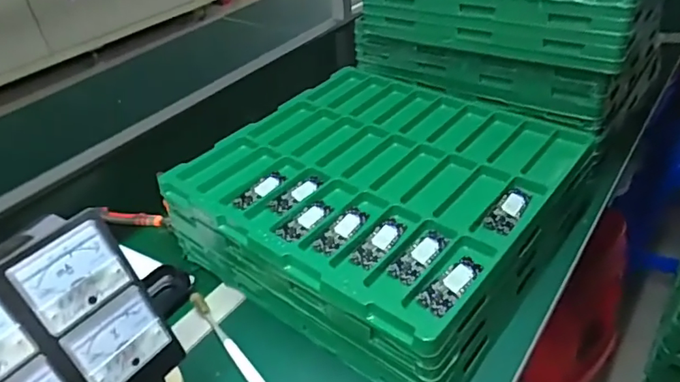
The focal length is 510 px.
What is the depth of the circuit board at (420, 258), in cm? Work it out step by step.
Opposite edges: (438, 233), (395, 278)
True size ≈ 6.0 cm
Apparent size = √((438 - 395)² + (278 - 233)²) = 62 px
Distance from the camera = focal length · true size / apparent size = 510 · 6.0 / 62 = 49.4 cm
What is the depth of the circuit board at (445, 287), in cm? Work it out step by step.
Opposite edges: (426, 308), (475, 263)
True size ≈ 6.0 cm
Apparent size = √((475 - 426)² + (308 - 263)²) = 67 px
Distance from the camera = focal length · true size / apparent size = 510 · 6.0 / 67 = 45.7 cm
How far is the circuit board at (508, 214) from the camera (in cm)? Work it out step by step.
Opposite edges: (523, 192), (492, 230)
True size ≈ 5.2 cm
Apparent size = √((523 - 492)² + (230 - 192)²) = 49 px
Distance from the camera = focal length · true size / apparent size = 510 · 5.2 / 49 = 54.1 cm
